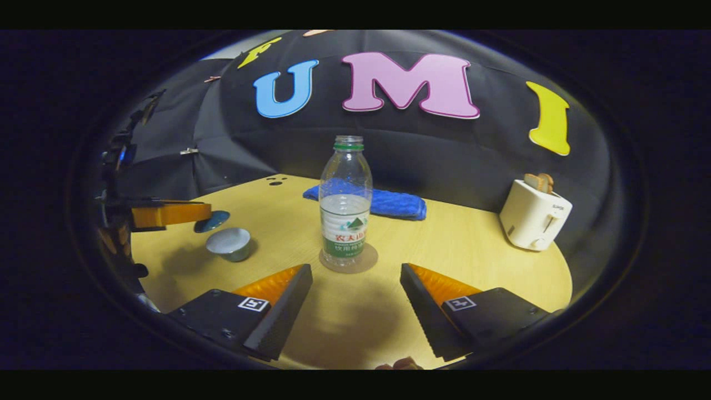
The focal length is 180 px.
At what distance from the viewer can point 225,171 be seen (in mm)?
745

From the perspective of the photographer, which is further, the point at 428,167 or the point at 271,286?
the point at 428,167

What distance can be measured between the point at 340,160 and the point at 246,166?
2.509 feet

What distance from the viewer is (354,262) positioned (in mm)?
261

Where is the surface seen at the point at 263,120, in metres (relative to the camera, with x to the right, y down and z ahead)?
(-0.364, -0.452, 0.591)

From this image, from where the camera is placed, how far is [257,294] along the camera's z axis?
92 millimetres

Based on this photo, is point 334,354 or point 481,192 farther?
point 481,192

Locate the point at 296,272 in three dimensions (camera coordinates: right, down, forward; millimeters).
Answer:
(-42, 48, 130)

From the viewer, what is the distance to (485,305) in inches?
2.52

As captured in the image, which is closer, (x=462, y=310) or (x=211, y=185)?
(x=462, y=310)

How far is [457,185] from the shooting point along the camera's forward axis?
0.492 metres

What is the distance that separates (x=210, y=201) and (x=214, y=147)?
422 mm

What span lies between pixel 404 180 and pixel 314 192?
11.06 inches

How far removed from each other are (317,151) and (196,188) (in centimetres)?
74.1

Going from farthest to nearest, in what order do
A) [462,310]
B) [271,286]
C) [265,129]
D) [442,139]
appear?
[265,129], [442,139], [271,286], [462,310]

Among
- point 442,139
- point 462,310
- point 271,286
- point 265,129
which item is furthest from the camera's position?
point 265,129

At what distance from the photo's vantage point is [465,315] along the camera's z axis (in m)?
0.061

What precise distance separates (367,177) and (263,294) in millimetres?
168

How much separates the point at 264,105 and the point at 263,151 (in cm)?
24.0

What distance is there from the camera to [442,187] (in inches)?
20.25

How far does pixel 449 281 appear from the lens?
0.106 metres

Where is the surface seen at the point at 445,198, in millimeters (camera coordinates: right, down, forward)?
(299, -71, 526)

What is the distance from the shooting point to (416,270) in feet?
0.427
